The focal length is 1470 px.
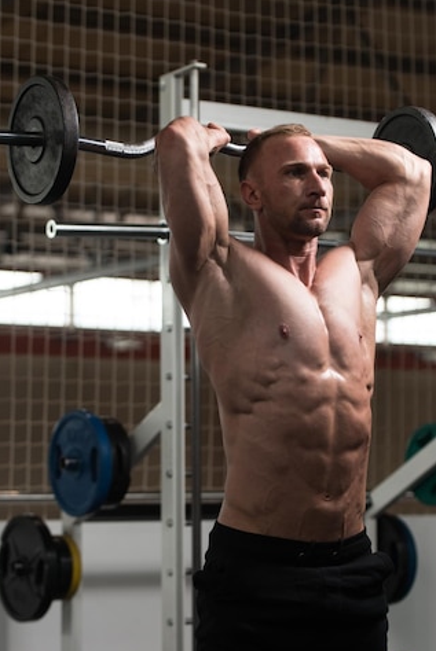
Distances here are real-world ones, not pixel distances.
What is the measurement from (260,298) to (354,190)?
544 centimetres

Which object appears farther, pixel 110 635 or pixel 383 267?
pixel 110 635

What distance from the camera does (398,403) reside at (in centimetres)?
810

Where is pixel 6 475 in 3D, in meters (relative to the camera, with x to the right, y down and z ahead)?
(-1.21, 0.86, 8.38)

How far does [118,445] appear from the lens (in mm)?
3978

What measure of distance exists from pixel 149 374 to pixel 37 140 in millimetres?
4308

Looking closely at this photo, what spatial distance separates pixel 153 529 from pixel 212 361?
2.39 meters

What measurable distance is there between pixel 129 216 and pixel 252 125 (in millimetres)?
3335

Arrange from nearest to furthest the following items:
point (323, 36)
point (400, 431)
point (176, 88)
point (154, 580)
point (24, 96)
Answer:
point (24, 96) → point (176, 88) → point (154, 580) → point (323, 36) → point (400, 431)

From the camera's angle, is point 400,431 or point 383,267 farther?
point 400,431

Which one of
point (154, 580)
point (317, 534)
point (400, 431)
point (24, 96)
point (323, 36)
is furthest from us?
point (400, 431)

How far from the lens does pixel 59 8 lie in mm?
6041

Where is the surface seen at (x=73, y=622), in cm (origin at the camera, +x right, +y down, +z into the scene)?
(-40, 82, 405)

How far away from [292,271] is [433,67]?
547cm

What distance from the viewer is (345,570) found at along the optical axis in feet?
6.73

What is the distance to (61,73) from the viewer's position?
6.40 metres

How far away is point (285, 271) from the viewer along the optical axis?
2154 millimetres

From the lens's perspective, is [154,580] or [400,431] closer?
[154,580]

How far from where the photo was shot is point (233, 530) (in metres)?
2.06

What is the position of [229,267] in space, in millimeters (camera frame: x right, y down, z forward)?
(16, -85, 2139)

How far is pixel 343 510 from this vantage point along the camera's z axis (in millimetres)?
2084

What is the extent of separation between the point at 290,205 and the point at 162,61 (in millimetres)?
4457

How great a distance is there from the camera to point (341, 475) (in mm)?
2095
